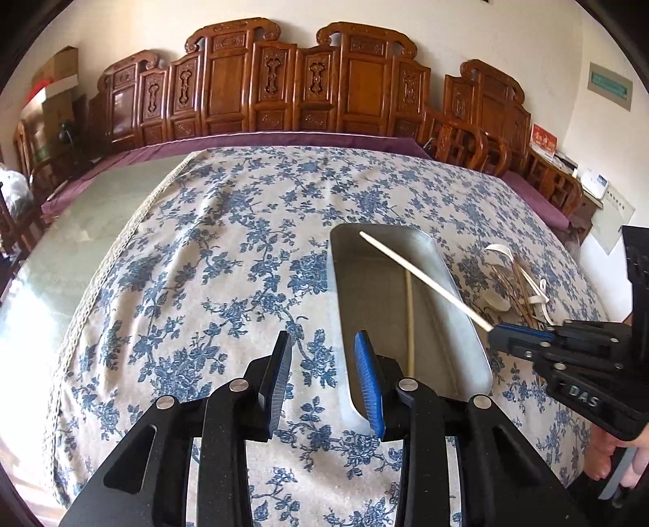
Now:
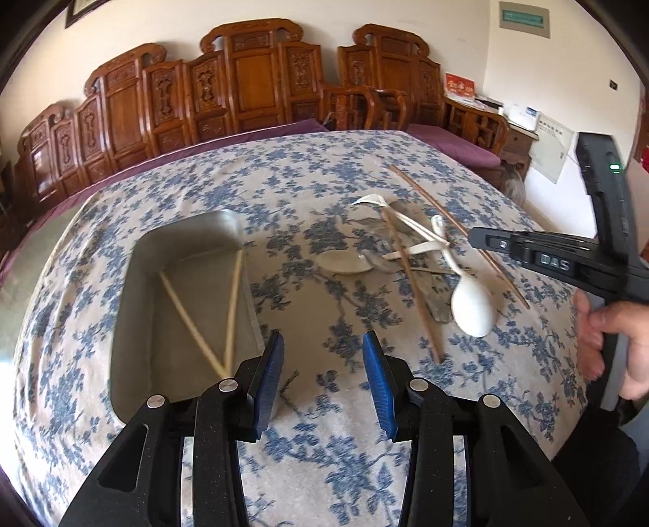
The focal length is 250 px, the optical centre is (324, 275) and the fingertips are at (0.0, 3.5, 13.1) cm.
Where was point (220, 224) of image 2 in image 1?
[409, 240]
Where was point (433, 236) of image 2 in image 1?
[540, 292]
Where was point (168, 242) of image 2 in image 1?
[345, 238]
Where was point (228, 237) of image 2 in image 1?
[419, 254]
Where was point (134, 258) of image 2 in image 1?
[332, 248]
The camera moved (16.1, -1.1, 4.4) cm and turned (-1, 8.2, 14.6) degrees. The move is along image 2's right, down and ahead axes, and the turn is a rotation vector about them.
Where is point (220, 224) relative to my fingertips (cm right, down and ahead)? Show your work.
Match in image 1: (409, 240)
Lens distortion: too large to triangulate
Estimated depth ≈ 25.4 cm
Right of the camera ≈ -11.4 cm
Down from the camera ≈ -5.7 cm
Offset = (right, down, depth) - fingertips = (-11.4, -5.7, 25.4) - (0.0, 3.5, 13.1) = (-11.4, -9.2, 12.3) cm
If I closed now, would that point be between the fingertips? no
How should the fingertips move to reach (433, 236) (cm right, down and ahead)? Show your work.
Match in image 1: (540, 292)
Lens distortion: too large to triangulate
Estimated depth ≈ 29.6 cm
Right of the camera ≈ 14.1 cm
Down from the camera ≈ -5.1 cm
Offset = (right, down, depth) - fingertips = (14.1, -5.1, 29.6) - (0.0, 3.5, 13.1) = (14.1, -8.6, 16.5) cm
If I closed now, would that point be between the fingertips? no
